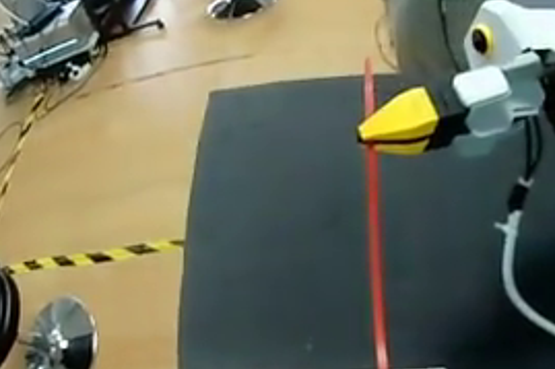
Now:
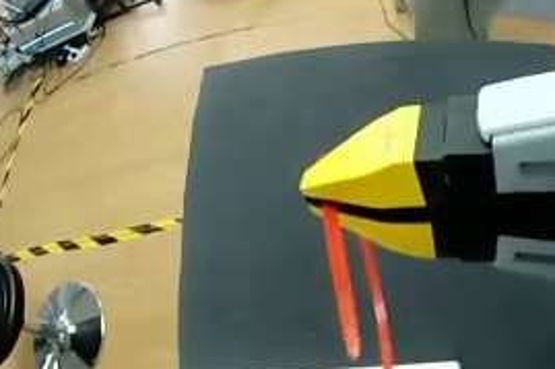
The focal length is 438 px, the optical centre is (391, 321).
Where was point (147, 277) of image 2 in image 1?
[140, 297]
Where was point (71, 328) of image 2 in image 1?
[63, 343]
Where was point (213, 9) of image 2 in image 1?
[213, 35]
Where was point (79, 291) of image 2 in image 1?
[72, 307]
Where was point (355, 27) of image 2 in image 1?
[351, 60]
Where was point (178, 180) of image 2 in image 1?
[174, 202]
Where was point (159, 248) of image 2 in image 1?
[153, 269]
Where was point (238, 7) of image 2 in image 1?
[237, 35]
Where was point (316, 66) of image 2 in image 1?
[317, 93]
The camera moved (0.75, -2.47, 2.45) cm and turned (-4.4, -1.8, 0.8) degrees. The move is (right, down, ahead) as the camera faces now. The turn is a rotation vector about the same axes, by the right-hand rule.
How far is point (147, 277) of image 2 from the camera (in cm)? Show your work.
In image 1: (140, 297)
Lens distortion: too large to triangulate
Depth by eye ≈ 128.5 cm
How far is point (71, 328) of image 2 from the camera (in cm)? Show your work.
In image 1: (63, 343)
Lens distortion: too large to triangulate
Depth by eye ≈ 123.4 cm
